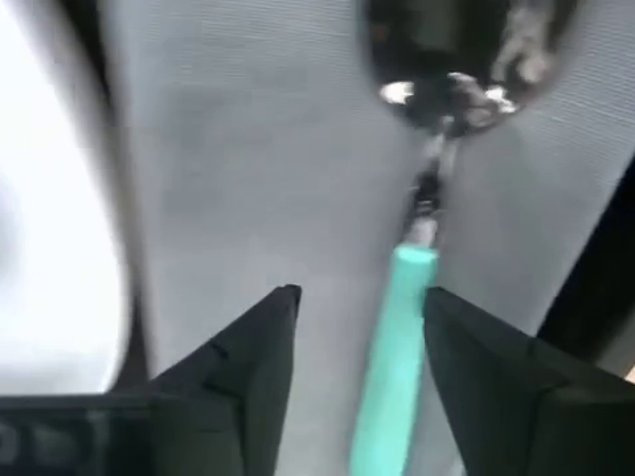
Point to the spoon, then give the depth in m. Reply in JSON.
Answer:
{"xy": [416, 286], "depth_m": 0.111}

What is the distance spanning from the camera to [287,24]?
0.10 meters

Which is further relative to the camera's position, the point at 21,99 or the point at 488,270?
the point at 21,99

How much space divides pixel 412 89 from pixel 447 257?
43mm

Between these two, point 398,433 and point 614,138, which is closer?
point 614,138

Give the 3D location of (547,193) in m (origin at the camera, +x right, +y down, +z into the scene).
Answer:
(0.051, -0.010, 0.094)

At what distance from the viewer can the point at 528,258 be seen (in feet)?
0.34

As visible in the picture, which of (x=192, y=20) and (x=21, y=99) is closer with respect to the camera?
(x=192, y=20)

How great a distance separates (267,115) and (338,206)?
0.100 ft

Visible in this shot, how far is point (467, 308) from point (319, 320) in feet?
0.20

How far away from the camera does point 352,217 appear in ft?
0.39

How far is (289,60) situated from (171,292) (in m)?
0.10

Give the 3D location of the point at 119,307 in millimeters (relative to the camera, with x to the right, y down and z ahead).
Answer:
(-76, 27, 167)

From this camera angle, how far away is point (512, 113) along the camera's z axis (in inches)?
3.54

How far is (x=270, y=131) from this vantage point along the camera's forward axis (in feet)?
0.37

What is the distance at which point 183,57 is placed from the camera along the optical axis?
11.0 centimetres

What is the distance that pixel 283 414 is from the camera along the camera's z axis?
91mm

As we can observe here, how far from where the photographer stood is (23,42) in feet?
0.39
